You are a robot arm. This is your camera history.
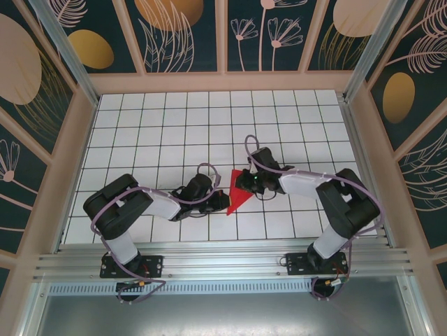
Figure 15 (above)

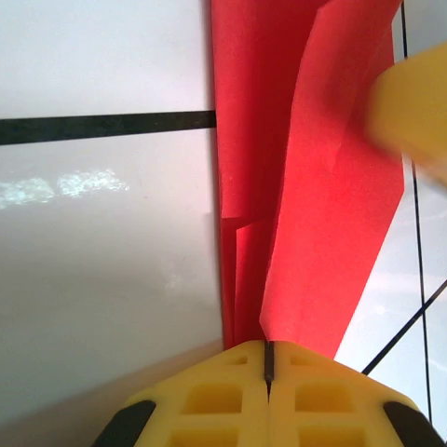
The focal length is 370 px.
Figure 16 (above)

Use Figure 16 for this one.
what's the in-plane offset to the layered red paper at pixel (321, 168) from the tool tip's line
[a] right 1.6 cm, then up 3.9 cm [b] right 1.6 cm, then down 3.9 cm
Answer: [a] right 1.6 cm, then up 3.9 cm
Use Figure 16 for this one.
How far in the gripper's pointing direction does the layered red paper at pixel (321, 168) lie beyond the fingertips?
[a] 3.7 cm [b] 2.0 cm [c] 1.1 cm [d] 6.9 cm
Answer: [a] 3.7 cm
